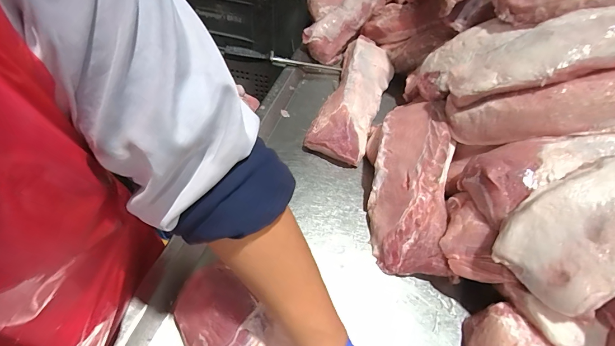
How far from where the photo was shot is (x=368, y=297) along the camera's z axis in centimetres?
49.9

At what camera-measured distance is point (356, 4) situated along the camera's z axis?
2.940ft

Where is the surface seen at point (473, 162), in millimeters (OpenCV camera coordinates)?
(265, -17, 513)

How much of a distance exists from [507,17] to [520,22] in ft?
0.08

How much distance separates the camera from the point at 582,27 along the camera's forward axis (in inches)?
19.54

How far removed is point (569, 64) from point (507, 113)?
0.345 ft

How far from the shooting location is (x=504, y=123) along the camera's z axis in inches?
20.31

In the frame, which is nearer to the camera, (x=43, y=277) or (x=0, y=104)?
(x=0, y=104)

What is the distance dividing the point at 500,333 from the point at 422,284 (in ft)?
0.41

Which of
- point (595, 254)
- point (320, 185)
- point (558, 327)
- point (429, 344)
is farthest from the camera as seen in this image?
point (320, 185)

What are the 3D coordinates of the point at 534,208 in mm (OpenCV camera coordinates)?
(286, 44, 407)

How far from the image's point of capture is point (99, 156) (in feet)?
0.77

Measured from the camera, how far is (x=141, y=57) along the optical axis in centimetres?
21.4

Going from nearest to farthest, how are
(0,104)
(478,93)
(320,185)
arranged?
(0,104), (478,93), (320,185)

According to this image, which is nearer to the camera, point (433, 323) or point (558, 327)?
point (558, 327)

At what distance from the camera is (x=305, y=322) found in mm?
308

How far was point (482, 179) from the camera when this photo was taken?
0.47 metres

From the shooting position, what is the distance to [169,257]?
1.580 ft

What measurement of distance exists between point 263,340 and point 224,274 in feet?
0.33

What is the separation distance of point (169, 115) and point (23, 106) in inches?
2.90

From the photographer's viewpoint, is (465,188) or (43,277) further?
(465,188)

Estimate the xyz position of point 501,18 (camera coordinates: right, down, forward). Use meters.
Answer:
(0.355, -0.283, 0.584)

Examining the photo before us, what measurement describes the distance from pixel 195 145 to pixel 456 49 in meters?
0.59
